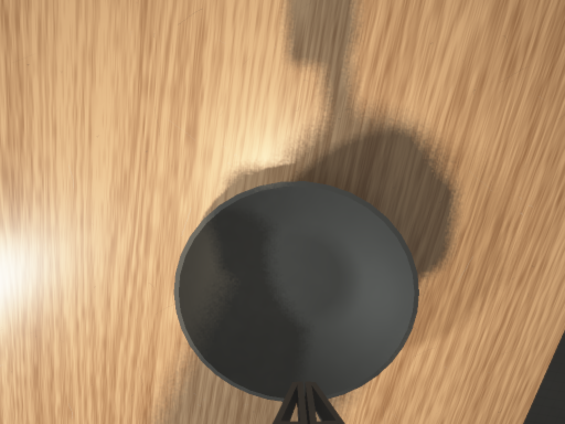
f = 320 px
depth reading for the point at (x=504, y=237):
224 millimeters.
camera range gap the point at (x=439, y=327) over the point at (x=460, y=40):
48 millimeters.
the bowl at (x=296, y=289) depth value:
234 millimeters.
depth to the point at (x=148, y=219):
228 millimeters.
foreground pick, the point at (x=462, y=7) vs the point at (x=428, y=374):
The point at (x=462, y=7).
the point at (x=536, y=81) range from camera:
198 millimeters.
